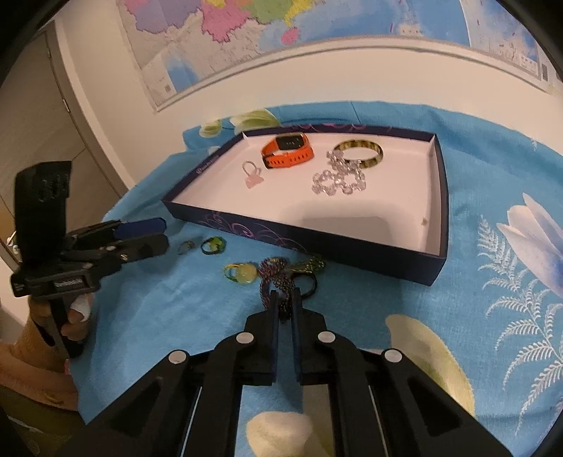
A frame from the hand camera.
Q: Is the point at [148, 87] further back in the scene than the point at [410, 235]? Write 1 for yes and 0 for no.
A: 1
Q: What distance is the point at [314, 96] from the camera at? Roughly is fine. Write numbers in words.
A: Thirty centimetres.
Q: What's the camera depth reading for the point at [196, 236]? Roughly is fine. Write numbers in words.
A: Twenty-two centimetres.
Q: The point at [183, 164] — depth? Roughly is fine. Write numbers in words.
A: Forty centimetres.
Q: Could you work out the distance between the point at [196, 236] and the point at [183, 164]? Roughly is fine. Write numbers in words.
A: Twenty-six centimetres.
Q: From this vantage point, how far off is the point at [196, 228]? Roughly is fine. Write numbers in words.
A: Twenty-three centimetres.
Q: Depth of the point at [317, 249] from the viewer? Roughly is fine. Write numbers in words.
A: Fifteen centimetres.
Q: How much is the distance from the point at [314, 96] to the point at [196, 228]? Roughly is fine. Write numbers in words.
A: Twenty-nine centimetres.
